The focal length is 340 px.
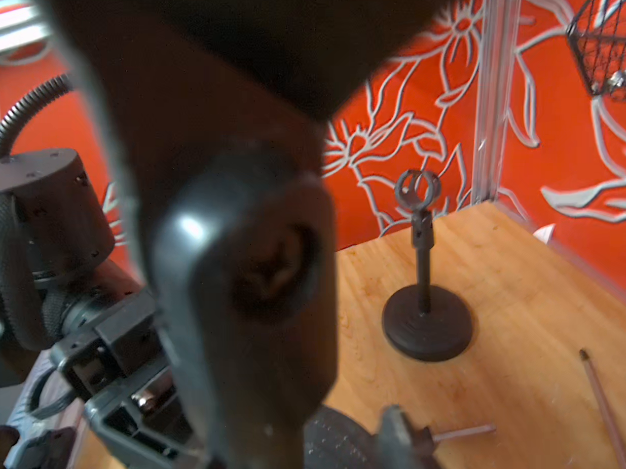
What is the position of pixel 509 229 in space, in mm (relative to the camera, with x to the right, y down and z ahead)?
(333, -8, 583)

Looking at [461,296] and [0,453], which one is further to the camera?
[461,296]

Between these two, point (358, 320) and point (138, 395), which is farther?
point (358, 320)

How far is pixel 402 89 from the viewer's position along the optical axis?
561mm

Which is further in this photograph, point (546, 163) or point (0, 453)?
point (546, 163)

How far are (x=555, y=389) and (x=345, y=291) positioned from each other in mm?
285

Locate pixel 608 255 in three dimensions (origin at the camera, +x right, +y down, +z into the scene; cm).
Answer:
(40.8, 2.6, 47.7)

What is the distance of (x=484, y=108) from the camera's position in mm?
596

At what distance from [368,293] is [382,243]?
118 mm

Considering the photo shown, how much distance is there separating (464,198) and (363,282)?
30.4 cm

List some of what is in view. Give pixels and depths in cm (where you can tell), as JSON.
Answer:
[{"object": "pole", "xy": [253, 277]}, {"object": "screwdriver", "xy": [615, 436], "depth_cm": 32.8}, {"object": "short pin", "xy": [464, 431], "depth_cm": 35.6}]

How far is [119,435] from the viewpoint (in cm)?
14.1

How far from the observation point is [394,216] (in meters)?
0.684

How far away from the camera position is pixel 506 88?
0.567 metres

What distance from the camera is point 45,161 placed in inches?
7.38

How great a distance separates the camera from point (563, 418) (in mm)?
353

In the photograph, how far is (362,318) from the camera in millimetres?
503

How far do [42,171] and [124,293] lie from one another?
0.077 m
